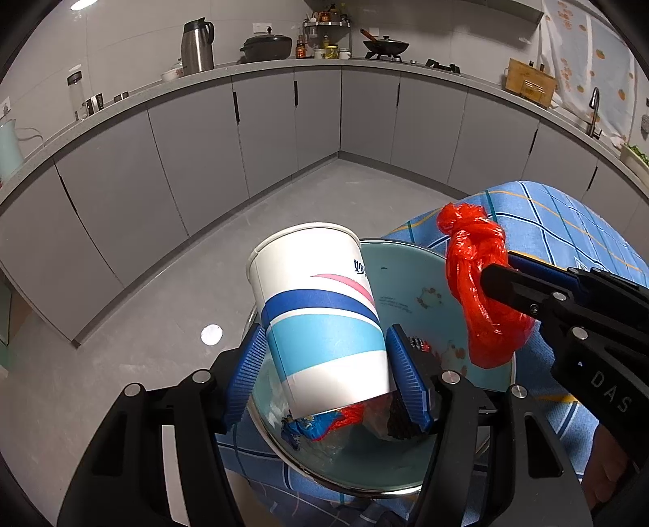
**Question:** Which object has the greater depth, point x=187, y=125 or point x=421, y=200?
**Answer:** point x=421, y=200

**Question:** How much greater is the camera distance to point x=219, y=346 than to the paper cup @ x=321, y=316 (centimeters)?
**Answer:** 68.2

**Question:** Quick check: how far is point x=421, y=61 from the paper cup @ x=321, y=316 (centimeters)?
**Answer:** 205.6

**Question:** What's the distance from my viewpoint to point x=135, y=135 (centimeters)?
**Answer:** 59.8

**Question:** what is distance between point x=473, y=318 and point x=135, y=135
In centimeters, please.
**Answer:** 101.5

